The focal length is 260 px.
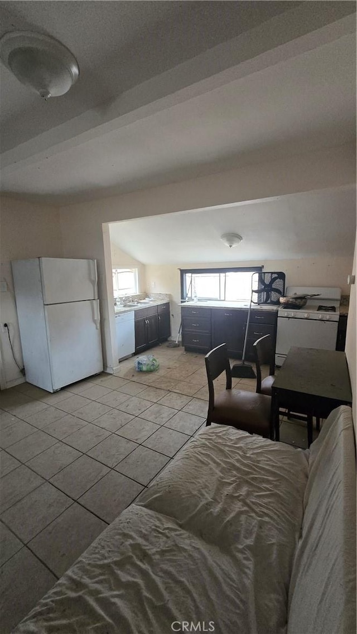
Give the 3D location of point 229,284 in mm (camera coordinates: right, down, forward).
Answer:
(944, -603, 4801)

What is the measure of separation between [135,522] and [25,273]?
2935 mm

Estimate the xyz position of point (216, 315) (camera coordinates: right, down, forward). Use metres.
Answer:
(0.64, -0.03, 4.39)

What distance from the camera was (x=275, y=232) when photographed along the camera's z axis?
137 inches

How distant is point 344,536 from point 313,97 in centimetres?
200

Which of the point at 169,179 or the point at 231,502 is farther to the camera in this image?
the point at 169,179

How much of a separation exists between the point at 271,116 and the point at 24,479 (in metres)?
3.01

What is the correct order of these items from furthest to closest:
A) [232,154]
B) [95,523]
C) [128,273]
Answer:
1. [128,273]
2. [232,154]
3. [95,523]

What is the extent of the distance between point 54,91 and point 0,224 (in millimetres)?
2487

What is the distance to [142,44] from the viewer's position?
3.71 feet

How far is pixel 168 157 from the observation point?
219cm

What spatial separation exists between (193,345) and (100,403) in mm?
2120

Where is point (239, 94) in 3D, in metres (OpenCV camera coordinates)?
(0.33, -1.20, 1.40)

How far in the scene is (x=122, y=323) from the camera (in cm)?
417

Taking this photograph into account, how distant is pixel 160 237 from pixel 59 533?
12.4ft

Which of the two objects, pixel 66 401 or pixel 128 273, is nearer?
pixel 66 401

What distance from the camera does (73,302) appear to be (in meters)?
3.29

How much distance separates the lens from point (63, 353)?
3.22 m

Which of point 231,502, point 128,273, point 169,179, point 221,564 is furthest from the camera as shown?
point 128,273

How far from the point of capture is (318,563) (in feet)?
2.48

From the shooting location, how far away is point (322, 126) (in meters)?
1.77

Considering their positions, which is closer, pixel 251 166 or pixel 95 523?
pixel 95 523

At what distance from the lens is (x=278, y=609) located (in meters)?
0.79
